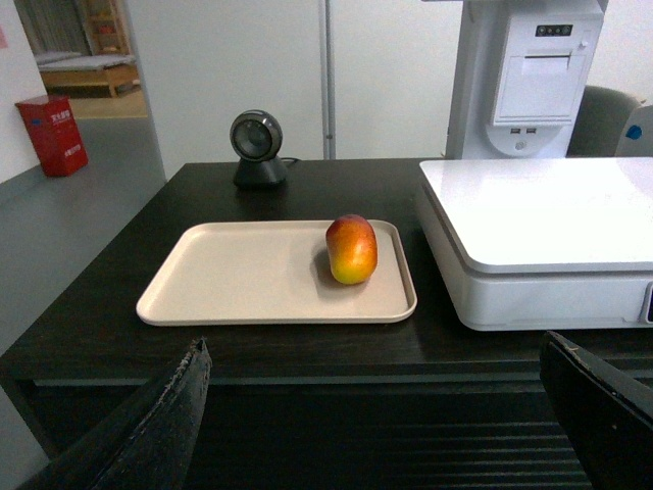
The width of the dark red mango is 0.057 m.
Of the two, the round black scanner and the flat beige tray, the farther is the round black scanner.
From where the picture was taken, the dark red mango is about 0.457 m away.
